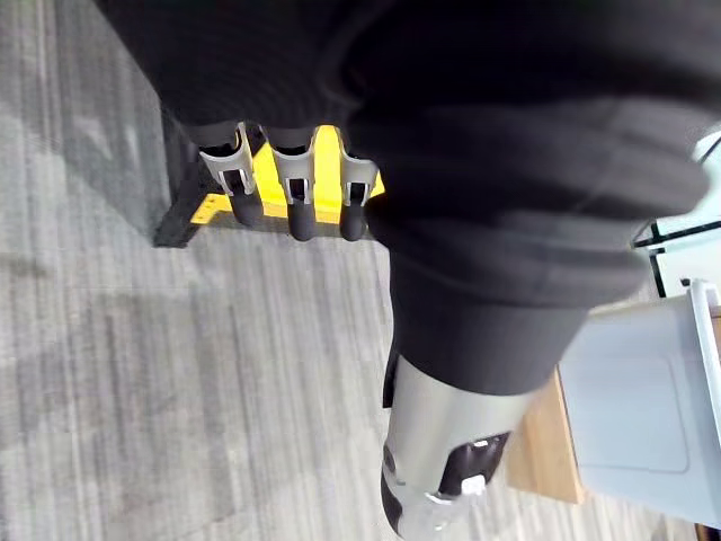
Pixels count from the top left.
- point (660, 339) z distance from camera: 75.4 centimetres
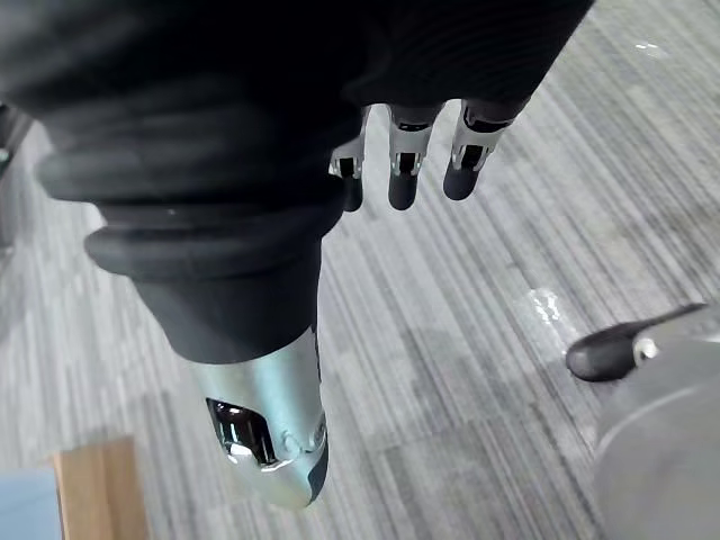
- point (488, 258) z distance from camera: 58.2 centimetres
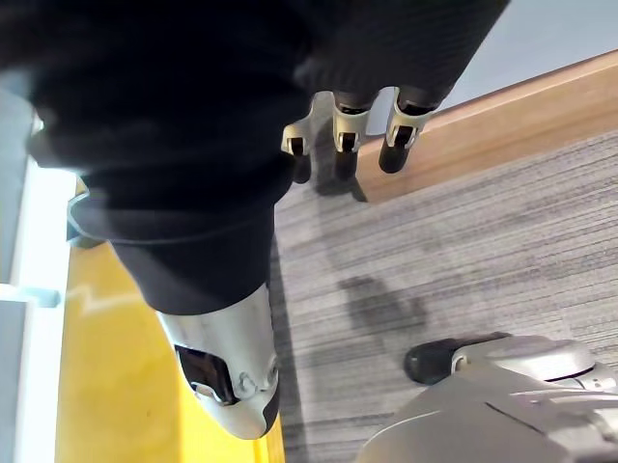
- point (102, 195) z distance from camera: 5.7 centimetres
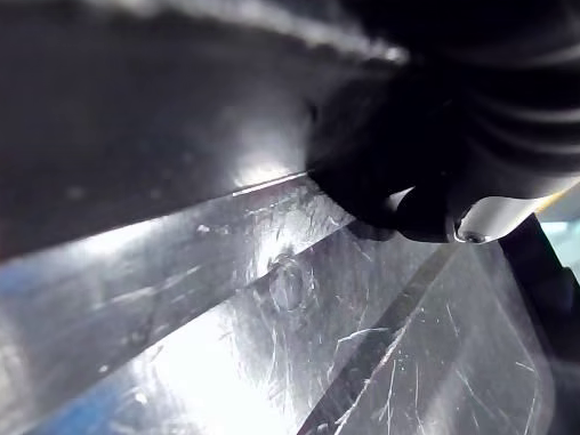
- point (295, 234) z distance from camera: 8.3 centimetres
